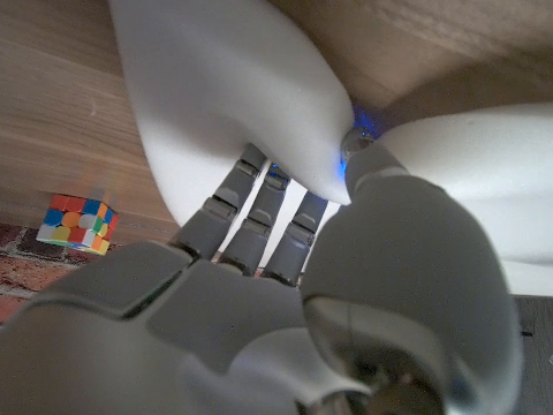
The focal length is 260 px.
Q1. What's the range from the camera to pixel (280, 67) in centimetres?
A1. 9.0cm

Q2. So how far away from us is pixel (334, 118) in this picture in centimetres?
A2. 10.4cm

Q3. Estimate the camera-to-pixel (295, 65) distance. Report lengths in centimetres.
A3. 9.0cm

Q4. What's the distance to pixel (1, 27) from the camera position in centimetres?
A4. 9.6cm

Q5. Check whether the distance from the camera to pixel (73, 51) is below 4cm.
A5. nope

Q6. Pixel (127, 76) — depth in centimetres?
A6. 10.3cm

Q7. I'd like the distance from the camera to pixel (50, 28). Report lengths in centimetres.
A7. 9.5cm

